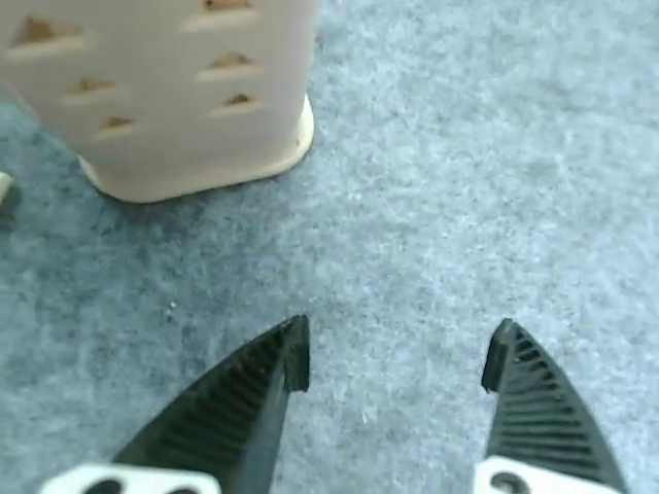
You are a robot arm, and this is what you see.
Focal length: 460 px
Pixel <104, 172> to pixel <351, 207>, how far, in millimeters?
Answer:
Straight line: 74 millimeters.
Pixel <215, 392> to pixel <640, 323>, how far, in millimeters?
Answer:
Straight line: 144 millimeters.
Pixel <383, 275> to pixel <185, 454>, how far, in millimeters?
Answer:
Straight line: 86 millimeters.
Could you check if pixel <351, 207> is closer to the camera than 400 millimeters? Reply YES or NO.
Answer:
YES.
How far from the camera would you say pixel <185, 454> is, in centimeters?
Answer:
Around 8.0 centimeters.
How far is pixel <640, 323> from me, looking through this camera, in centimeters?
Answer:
Close to 16.0 centimeters.
